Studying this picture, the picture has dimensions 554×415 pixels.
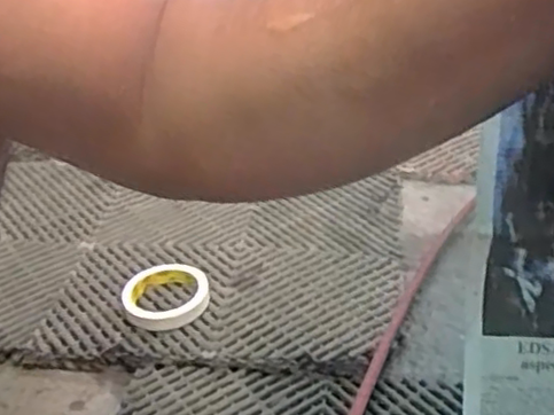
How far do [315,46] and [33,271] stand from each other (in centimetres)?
72.9

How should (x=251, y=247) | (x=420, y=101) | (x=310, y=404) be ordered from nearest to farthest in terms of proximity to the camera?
(x=420, y=101)
(x=310, y=404)
(x=251, y=247)

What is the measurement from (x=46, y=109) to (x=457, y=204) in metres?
0.798

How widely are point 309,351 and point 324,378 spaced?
0.108 feet

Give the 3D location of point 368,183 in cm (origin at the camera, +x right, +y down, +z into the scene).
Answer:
(13.0, -3.3, 102.5)

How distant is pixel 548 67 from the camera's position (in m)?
0.200

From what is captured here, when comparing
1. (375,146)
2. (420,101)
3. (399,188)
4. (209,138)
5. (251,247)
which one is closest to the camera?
(420,101)

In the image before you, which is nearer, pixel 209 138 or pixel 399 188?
pixel 209 138

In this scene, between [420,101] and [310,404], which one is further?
[310,404]

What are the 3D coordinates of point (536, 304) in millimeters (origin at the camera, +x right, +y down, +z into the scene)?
(153, 57, 421)

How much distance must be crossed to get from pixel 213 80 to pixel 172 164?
44 mm

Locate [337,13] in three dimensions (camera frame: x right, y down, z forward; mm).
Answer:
(19, -61, 227)

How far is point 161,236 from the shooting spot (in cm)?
92.1

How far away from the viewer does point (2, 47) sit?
27.0cm

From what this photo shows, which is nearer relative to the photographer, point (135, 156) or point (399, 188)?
point (135, 156)

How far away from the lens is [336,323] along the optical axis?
2.600ft

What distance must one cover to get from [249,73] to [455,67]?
8.1 cm

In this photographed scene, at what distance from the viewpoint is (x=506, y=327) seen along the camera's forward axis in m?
0.425

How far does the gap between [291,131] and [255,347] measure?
20.89 inches

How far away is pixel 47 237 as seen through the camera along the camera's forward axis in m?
0.939

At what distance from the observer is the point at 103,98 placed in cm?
28.5

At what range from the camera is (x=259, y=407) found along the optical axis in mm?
710

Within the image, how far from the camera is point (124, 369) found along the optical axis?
780mm
